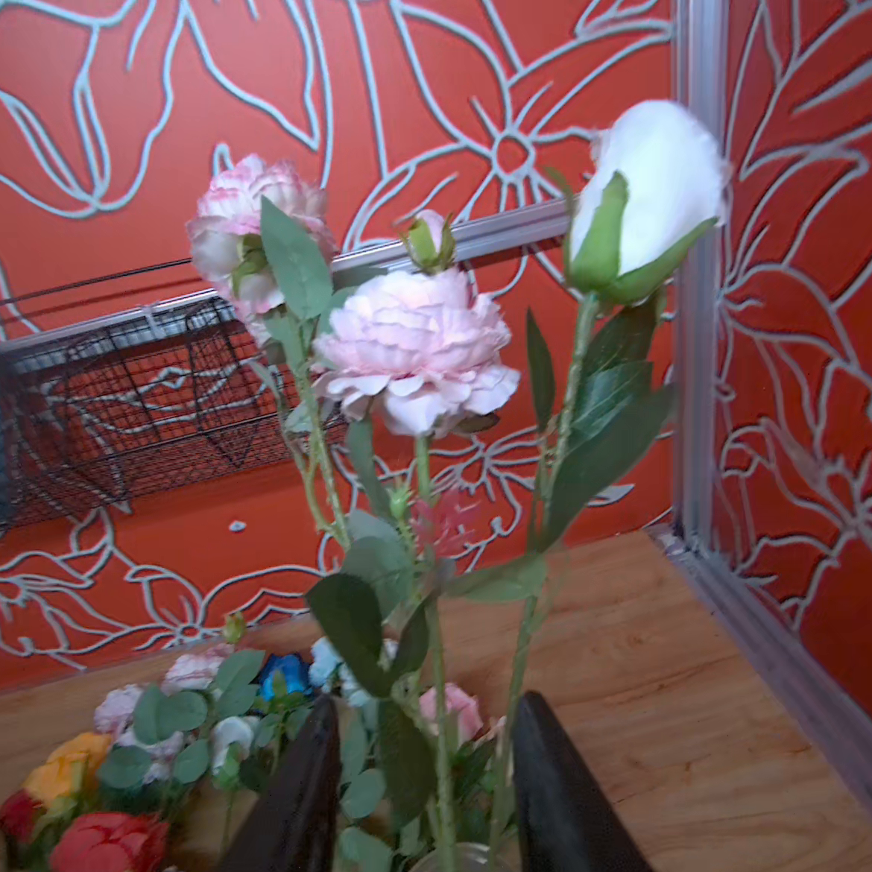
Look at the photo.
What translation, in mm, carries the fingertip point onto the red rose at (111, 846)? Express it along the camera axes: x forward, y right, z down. (273, -233, 235)
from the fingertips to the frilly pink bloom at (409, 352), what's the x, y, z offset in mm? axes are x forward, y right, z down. (82, -6, -77)
